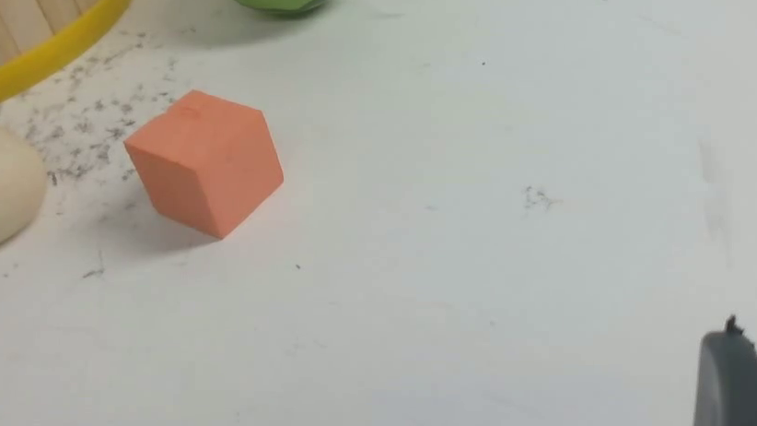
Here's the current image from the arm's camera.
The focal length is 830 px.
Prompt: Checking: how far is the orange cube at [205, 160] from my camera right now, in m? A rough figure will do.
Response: 0.29 meters.

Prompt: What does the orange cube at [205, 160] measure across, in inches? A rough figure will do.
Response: 2 inches.

